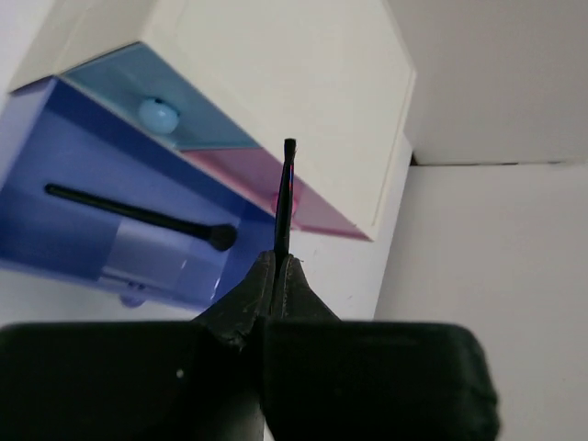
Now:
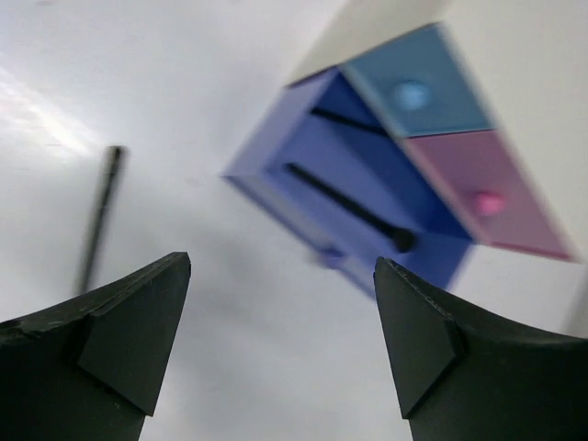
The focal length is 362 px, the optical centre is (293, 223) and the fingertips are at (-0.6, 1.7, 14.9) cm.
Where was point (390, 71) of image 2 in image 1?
[121, 85]
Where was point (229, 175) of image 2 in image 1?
out of view
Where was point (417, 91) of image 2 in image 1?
[163, 110]
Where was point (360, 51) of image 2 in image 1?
[75, 63]
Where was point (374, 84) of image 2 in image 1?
[112, 97]
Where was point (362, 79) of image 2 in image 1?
[93, 92]
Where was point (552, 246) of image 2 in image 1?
[348, 229]
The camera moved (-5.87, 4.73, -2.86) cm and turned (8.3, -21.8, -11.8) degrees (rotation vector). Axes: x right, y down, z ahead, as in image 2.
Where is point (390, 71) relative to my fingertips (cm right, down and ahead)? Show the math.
Match in image 1: (121, 85)
Lens distortion: small
Without the rotation = (121, 85) rotated by (-8.3, 21.8, 11.8) degrees = (295, 136)
Parallax in x = 295 - 390 = -95 px
Pixels from centre = 295 - 293 = 2 px
Depth = (focal length * move right - pixels from centre * move ahead) / parallax = (362 * (-5.87) - 2 * (-2.86)) / (-95) = (-2124.94 - (-5.72)) / (-95) = -2119.22 / (-95) = 22.3 cm
Right of the camera = (x - centre x) * depth / focal length = (390 - 293) * 22.3 / 362 = 6.0 cm
Down from the camera = (y - centre y) * depth / focal length = (71 - 223) * 22.3 / 362 = -9.4 cm
Offset = (right, down, depth) - fingertips = (6.0, -9.4, 22.3) - (-0.6, 1.7, 14.9) = (6.6, -11.1, 7.4) cm
Between the fingers? no
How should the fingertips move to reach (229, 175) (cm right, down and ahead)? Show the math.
Match in image 1: out of view, so can't triangulate
Depth by eye: about 27.9 cm
Right of the camera = (x - centre x) * depth / focal length = (229 - 293) * 27.9 / 362 = -4.9 cm
Down from the camera = (y - centre y) * depth / focal length = (175 - 223) * 27.9 / 362 = -3.7 cm
Offset = (right, down, depth) - fingertips = (-4.9, -3.7, 27.9) - (-0.6, 1.7, 14.9) = (-4.3, -5.4, 13.0) cm
Between the fingers? no
